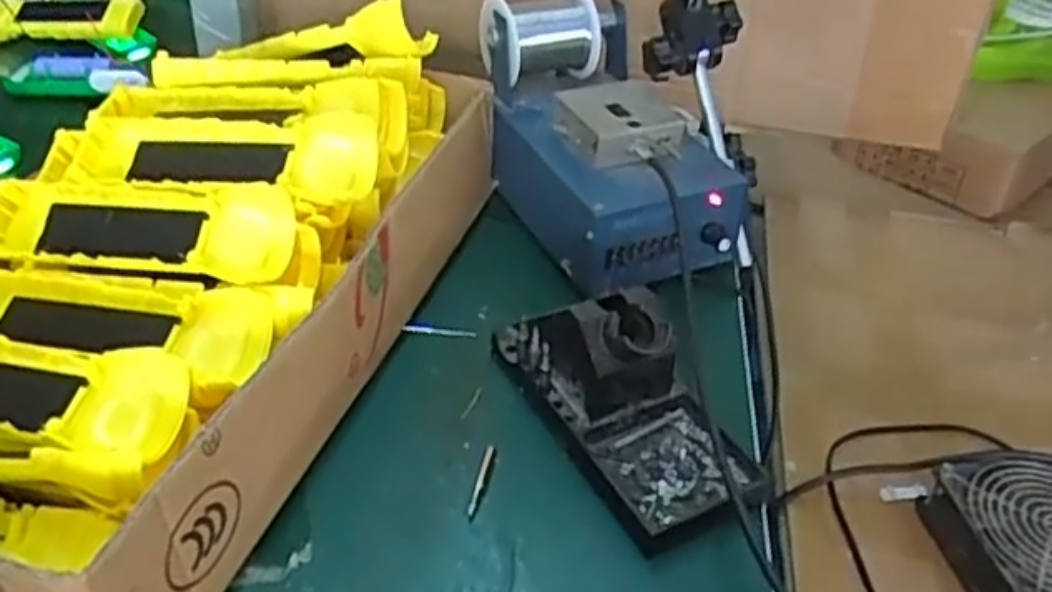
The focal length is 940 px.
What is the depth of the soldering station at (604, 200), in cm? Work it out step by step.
Edges: (497, 186), (748, 186)
Physical size ≈ 16.7 cm
Size in pixels = 748 - 497 = 251 px
Distance = focal length × physical size / size in pixels = 940 × 16.7 / 251 = 62.5 cm
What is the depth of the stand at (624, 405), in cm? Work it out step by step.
Edges: (564, 308), (691, 535)
Physical size ≈ 13.4 cm
Size in pixels = √((691 - 564)² + (535 - 308)²) = 260 px
Distance = focal length × physical size / size in pixels = 940 × 13.4 / 260 = 48.4 cm
